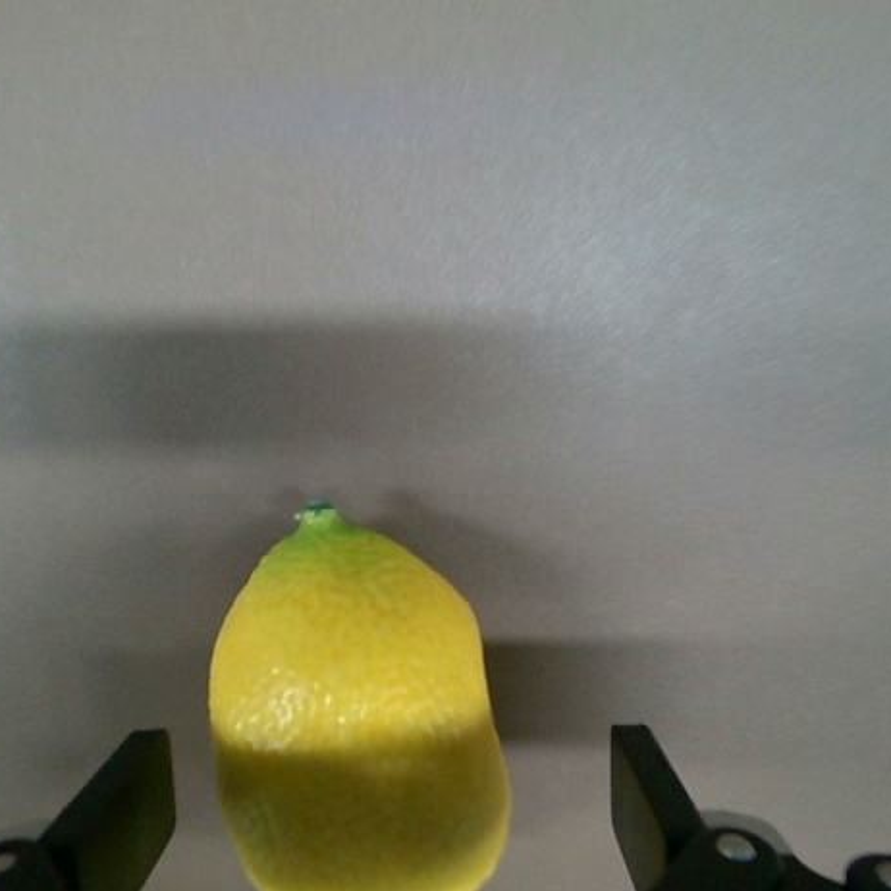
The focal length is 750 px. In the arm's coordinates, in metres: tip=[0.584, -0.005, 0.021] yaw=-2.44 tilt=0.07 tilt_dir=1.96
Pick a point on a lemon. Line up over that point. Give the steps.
Lemon: pixel (357, 753)
Where the gripper would land: (393, 737)
Offset right in the image ≈ -0.004 m
Offset up in the image ≈ 0.014 m, ignoring height (the point only appears below the landing spot because of the viewpoint)
Image right, in the arm's axes = (cos(yaw), sin(yaw)) = (cos(-2.44), sin(-2.44)) = (-0.764, -0.645)
Image up, in the arm's axes = (-sin(yaw), cos(yaw)) = (0.645, -0.764)
Move = offset right · image right + offset up · image up = -0.004 · (-0.764, -0.645) + 0.014 · (0.645, -0.764) = (0.012, -0.008) m
Goal = tip + move = (0.584, -0.005) + (0.012, -0.008) = (0.596, -0.013) m
Distance to move = √(0.012² + (-0.008)²) = 0.014 m
Lined up already (within 0.02 m)? 0.014 < 0.02, so yes
